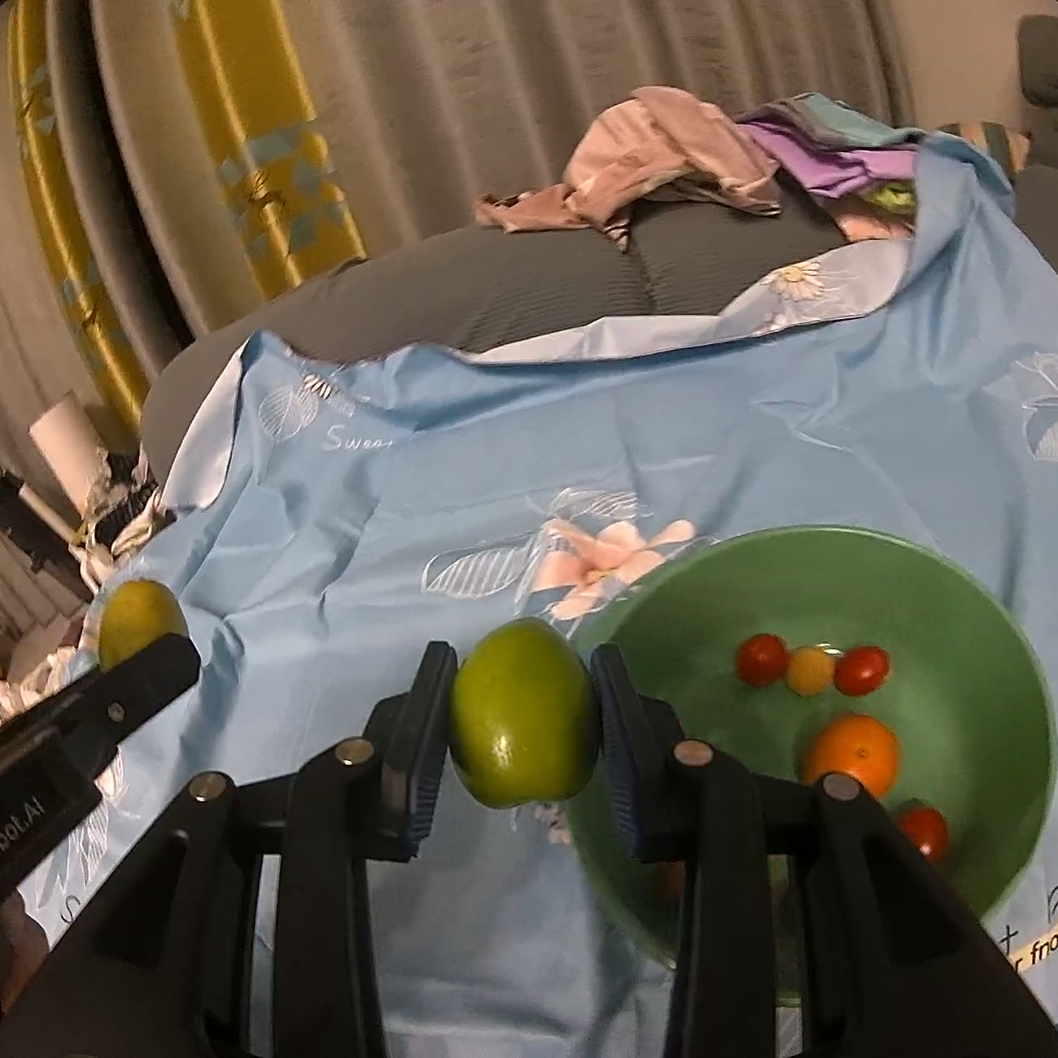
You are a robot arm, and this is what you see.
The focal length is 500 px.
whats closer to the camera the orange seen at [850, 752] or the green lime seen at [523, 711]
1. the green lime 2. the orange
1
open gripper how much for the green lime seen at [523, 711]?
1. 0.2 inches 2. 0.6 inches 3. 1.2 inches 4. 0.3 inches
3
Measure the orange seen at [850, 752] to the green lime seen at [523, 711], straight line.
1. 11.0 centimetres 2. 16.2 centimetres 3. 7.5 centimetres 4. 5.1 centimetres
2
